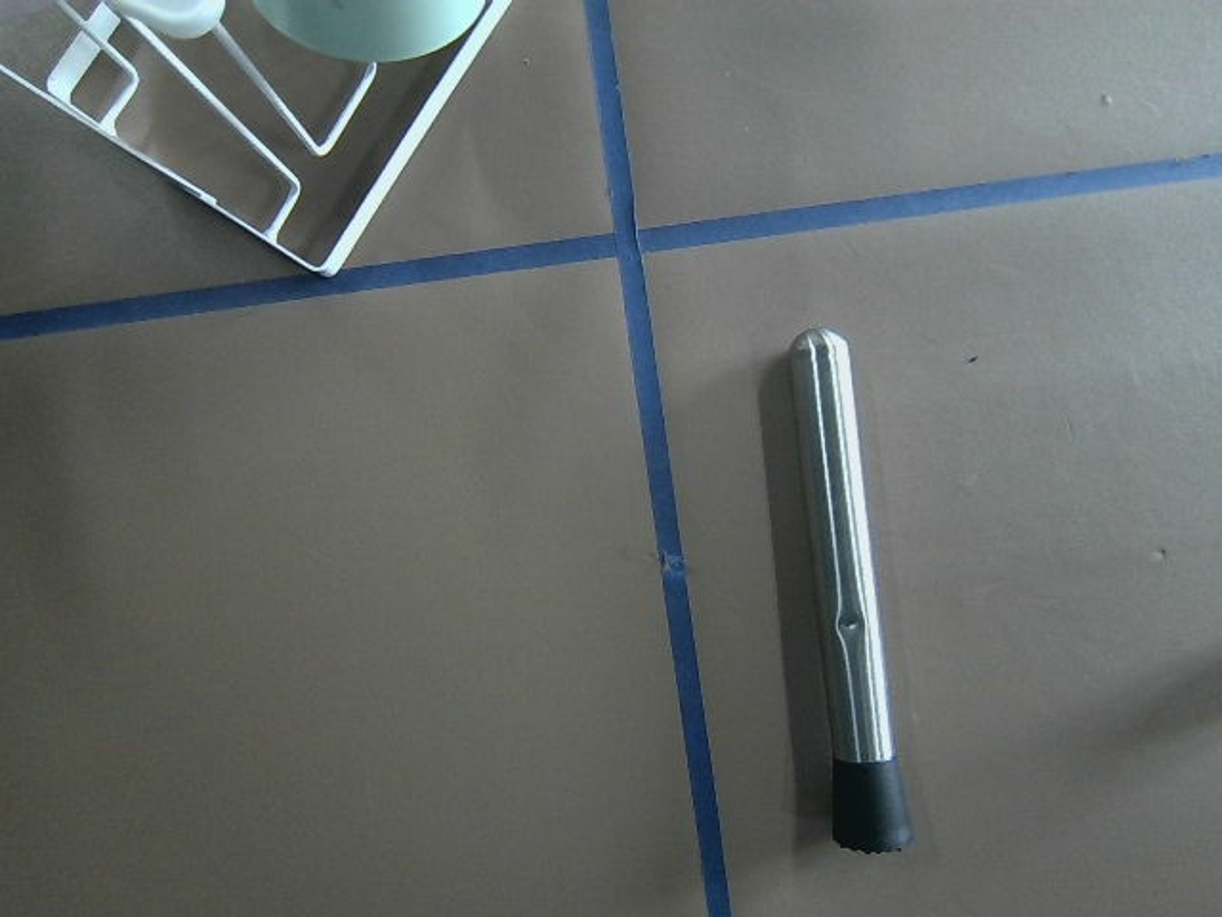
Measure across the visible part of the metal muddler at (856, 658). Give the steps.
Actual size ≈ 20.7 cm
Endpoints: (828, 332), (874, 851)
Size in the image = sqrt((874 - 828)^2 + (851 - 332)^2) = 521 px
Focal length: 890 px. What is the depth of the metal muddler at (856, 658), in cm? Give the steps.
Distance from the camera = focal length * actual size / size in the image = 890 * 20.7 / 521 = 35.4 cm
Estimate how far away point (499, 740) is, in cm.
36.8
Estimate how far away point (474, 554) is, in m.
0.366
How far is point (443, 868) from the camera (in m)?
0.368
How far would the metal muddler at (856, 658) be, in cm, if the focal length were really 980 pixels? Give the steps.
Distance from the camera = focal length * actual size / size in the image = 980 * 20.7 / 521 = 38.9 cm
